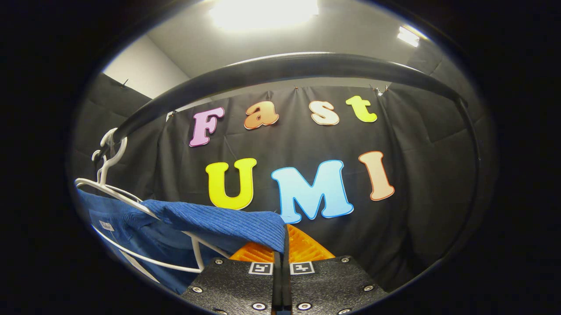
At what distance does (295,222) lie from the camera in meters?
0.539

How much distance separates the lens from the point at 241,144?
73.2cm

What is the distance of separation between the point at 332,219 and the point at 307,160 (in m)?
0.337

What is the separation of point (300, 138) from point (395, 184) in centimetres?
63.1

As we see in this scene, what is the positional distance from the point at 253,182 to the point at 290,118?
458 millimetres

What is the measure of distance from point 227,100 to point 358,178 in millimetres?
1014

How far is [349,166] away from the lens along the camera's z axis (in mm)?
637

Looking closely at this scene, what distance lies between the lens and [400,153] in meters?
0.629

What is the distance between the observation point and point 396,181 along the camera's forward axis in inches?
23.41

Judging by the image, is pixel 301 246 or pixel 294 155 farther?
pixel 294 155

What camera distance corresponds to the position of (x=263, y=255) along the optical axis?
7.9cm

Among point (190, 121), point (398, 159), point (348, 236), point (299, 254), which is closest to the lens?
point (299, 254)

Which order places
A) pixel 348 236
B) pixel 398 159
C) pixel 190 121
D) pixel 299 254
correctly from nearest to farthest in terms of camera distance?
pixel 299 254 → pixel 348 236 → pixel 398 159 → pixel 190 121

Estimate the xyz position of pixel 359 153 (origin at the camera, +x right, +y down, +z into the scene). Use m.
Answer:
(0.413, -0.044, 0.664)

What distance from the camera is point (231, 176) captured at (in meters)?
0.660

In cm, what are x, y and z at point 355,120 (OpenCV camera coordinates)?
(45.8, -28.8, 75.7)

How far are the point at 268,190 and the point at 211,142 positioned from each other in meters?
0.475

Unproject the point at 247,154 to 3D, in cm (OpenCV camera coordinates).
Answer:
(-17.7, -4.0, 70.4)

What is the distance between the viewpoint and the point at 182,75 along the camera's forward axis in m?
1.577

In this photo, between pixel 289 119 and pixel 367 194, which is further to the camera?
pixel 289 119

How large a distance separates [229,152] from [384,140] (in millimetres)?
921

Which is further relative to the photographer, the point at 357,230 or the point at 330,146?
the point at 330,146

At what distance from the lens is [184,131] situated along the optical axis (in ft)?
2.554
